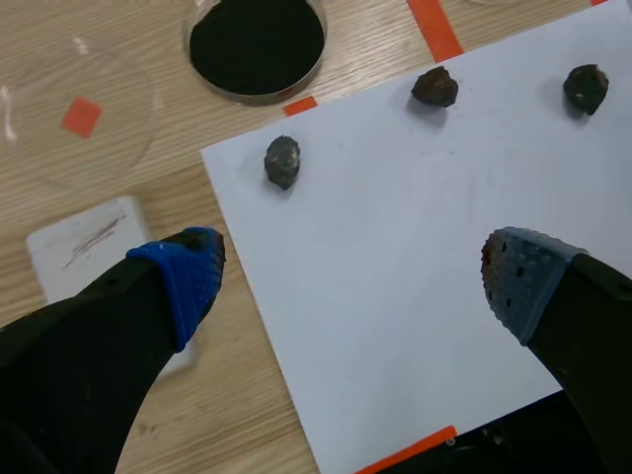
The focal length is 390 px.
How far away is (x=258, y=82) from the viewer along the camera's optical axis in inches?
9.29

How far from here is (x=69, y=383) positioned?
0.066m

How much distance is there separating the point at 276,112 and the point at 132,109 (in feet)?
0.286

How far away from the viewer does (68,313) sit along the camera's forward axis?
6.7cm

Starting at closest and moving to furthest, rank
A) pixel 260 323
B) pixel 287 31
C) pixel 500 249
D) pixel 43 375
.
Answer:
pixel 43 375 < pixel 500 249 < pixel 260 323 < pixel 287 31

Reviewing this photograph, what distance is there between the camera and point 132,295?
3.26 inches

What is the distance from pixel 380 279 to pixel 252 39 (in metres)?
0.168

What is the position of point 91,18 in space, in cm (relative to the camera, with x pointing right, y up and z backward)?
(-14.4, 14.3, -24.2)

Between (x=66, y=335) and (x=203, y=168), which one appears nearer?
(x=66, y=335)

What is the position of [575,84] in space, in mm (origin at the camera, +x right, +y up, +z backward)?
(154, 97, -232)

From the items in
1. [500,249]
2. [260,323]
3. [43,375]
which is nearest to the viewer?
[43,375]

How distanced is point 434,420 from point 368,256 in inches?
3.87

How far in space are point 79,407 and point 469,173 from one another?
0.226m

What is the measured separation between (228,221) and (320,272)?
6.1 centimetres

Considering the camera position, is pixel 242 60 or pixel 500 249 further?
pixel 242 60

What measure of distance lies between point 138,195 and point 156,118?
0.049 meters

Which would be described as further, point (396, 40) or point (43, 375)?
point (396, 40)

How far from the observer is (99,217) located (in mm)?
212

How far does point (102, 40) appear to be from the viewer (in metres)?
0.240

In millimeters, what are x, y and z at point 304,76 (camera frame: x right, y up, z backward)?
(-9, 103, -237)

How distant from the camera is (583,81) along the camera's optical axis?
0.229 metres

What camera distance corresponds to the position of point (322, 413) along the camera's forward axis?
8.41 inches

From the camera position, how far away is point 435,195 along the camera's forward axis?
0.233 m
